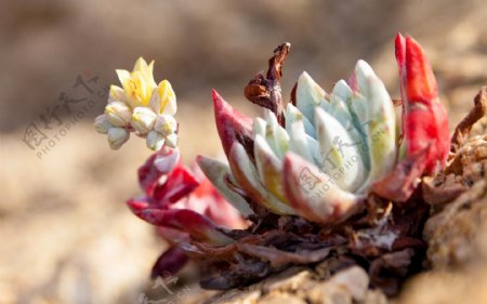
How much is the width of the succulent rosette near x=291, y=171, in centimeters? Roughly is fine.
7 cm
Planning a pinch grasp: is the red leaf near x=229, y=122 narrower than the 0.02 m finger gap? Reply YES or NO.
YES
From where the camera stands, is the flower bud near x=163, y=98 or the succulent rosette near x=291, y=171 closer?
The succulent rosette
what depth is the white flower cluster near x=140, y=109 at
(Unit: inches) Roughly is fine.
10 in
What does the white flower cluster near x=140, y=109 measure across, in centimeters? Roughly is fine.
2 cm
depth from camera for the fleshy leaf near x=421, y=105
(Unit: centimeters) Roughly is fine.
23 cm
